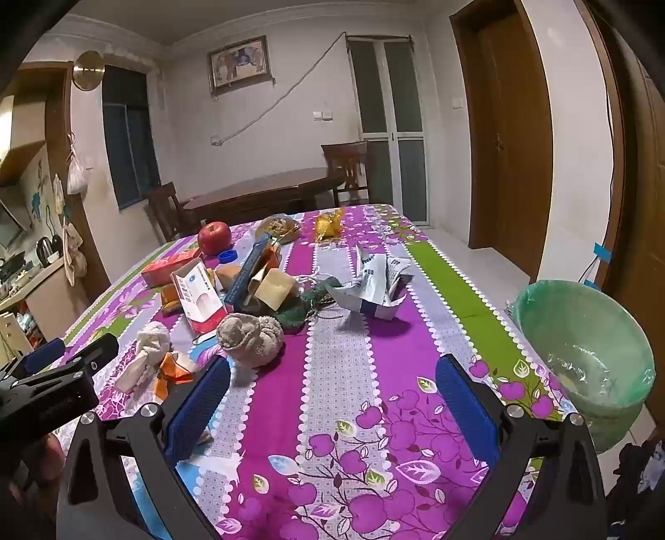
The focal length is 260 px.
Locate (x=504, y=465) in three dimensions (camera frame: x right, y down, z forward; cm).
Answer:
(4.3, 4.6, 4.1)

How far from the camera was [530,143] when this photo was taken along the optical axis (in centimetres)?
115.4

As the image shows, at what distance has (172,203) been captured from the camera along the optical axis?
1.935 metres

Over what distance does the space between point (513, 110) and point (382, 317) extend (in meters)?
2.044

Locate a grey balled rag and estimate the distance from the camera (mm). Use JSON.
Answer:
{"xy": [249, 339], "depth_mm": 212}

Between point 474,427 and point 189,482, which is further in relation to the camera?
point 189,482

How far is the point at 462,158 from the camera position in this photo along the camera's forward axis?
1.850m

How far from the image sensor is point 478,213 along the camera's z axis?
6.174ft

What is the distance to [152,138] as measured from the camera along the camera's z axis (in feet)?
6.017

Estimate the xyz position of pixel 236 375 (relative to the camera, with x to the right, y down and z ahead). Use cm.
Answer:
(-9.1, 8.8, 22.3)

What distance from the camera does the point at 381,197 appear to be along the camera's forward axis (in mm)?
2512

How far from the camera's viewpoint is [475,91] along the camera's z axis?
135.9 cm

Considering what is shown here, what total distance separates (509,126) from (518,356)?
204.2 cm

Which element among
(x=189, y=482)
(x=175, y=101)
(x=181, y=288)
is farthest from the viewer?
(x=175, y=101)

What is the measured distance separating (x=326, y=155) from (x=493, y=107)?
1.574 m

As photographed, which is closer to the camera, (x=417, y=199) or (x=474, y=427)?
(x=474, y=427)

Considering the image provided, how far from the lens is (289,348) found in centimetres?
24.9

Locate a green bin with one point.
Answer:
[582,344]

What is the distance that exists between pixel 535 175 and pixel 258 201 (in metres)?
1.813
